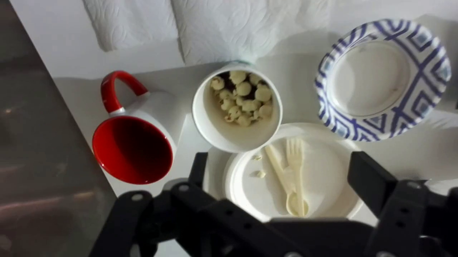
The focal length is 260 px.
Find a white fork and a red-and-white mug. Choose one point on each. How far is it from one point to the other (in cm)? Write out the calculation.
White fork: pixel (295, 143), depth ≈ 38.3 cm
Red-and-white mug: pixel (136, 137), depth ≈ 34.5 cm
Offset across the image ≈ 21.8 cm
Depth offset = 38.3 − 34.5 = 3.8 cm
Total distance = √(offset across the image² + depth offset²) = √(21.8² + 3.8²) = 22.1 cm
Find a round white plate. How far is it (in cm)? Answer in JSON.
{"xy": [255, 193], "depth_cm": 43.7}
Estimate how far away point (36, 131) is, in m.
1.257
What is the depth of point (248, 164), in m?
0.411
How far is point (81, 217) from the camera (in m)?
1.512
